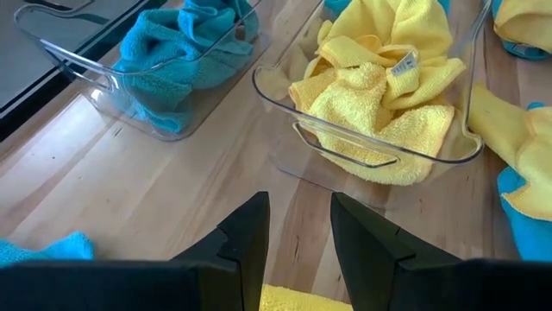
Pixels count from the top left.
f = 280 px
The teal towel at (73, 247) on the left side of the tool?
yes
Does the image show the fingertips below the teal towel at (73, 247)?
No.
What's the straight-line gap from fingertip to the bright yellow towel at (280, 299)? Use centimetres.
From the end effector fingertips to the bright yellow towel at (280, 299) it is 10.6 cm.
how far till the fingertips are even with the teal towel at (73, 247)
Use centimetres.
The fingertips would come level with the teal towel at (73, 247) after a forward move of 8.4 cm.
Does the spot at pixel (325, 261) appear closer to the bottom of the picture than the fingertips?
Yes.
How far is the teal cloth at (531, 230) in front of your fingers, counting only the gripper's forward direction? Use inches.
In the pointing direction, the distance still to close between the jaws and the teal cloth at (531, 230) is 3.6 in.
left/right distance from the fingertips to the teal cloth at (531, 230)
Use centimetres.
With respect to the gripper tips, the lateral displacement of the teal cloth at (531, 230) is 19.0 cm to the right.
